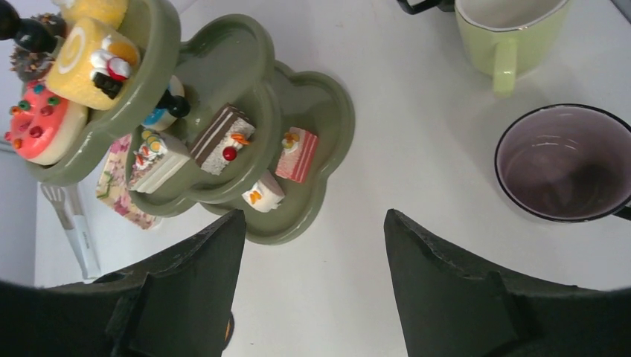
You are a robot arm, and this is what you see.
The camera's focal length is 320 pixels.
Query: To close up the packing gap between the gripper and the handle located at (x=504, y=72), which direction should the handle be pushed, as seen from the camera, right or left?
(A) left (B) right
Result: A
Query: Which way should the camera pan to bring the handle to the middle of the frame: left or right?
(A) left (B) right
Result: B
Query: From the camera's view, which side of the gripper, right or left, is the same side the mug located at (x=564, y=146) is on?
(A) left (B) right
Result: B
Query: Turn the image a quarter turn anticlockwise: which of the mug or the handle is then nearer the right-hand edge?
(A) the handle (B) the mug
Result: B
